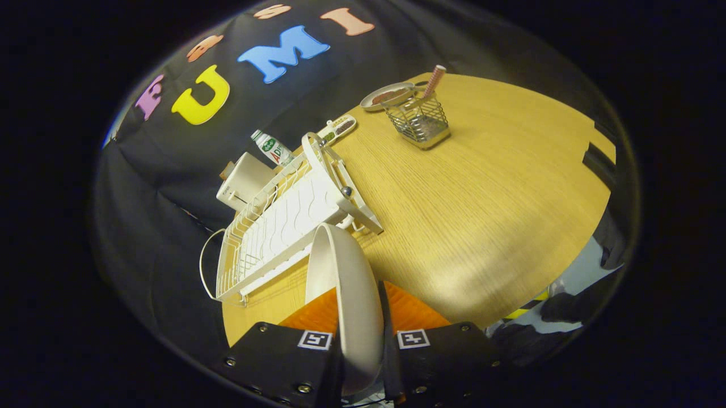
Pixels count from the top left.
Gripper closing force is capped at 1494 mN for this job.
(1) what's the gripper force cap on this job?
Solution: 1494 mN
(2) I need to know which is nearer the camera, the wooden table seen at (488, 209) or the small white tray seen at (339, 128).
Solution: the wooden table
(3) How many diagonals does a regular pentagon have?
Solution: A regular pentagon has five diagonals.
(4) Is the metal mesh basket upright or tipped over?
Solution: Upright, with something in it
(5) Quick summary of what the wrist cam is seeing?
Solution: A gripper holds a pale dish over a round wooden table with a white dish rack, a metal mesh basket and a few other items, with colorful letters on a dark backdrop.
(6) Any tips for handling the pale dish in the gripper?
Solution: Keep a steady, moderate grip and lower it gently so it doesn't slip or knock into the rack.
